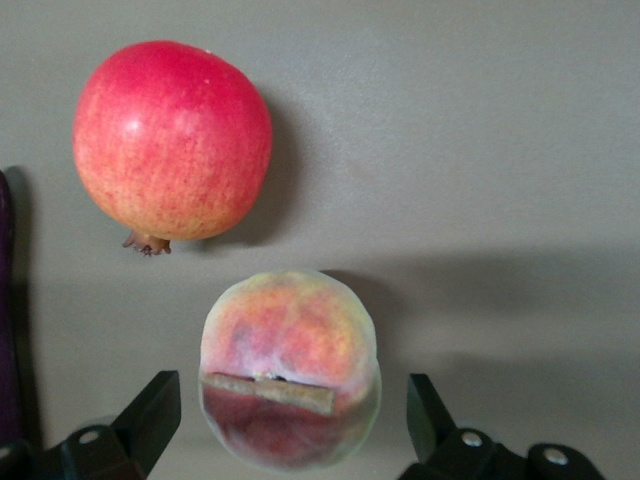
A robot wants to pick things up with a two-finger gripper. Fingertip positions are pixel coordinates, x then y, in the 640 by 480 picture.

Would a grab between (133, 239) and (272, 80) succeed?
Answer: Yes

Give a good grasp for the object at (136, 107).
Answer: [[160, 251], [219, 36]]

